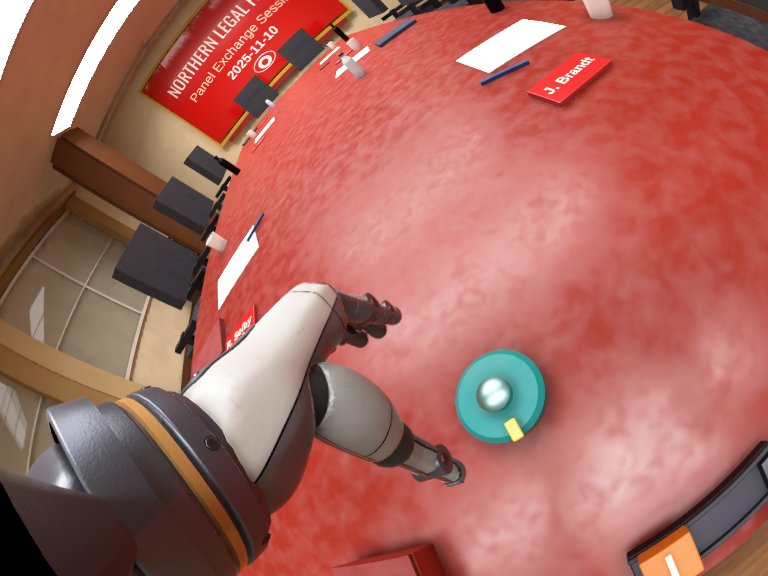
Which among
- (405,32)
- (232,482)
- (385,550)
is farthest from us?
(405,32)

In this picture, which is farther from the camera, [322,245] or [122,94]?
[122,94]

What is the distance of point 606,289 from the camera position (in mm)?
264

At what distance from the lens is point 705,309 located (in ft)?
0.579

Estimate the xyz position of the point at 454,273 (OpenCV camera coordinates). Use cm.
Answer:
(9.8, -2.0, 41.1)

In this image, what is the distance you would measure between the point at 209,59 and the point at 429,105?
16.448 ft

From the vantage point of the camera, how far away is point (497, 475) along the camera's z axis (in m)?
0.260

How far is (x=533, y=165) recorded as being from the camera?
1.279ft

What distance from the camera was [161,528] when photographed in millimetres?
29

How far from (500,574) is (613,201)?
1.482 feet

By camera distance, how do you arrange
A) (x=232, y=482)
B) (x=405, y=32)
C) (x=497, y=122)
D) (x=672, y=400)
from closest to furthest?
(x=232, y=482) → (x=672, y=400) → (x=497, y=122) → (x=405, y=32)

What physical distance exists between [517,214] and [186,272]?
2.057 metres

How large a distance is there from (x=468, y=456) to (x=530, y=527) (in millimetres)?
111

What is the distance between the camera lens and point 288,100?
246.2 centimetres

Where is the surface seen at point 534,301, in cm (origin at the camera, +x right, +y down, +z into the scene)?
(17.5, 1.6, 31.9)

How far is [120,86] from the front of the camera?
275.2cm

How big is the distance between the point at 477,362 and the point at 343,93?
1.396 meters

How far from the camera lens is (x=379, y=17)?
11.978ft

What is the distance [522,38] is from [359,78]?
2.899 ft

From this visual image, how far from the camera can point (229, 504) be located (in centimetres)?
4.7

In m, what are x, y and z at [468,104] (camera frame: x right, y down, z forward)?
(0.185, -0.403, 0.556)

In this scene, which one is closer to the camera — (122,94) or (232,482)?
(232,482)

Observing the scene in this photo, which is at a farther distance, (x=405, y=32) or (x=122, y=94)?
(x=122, y=94)
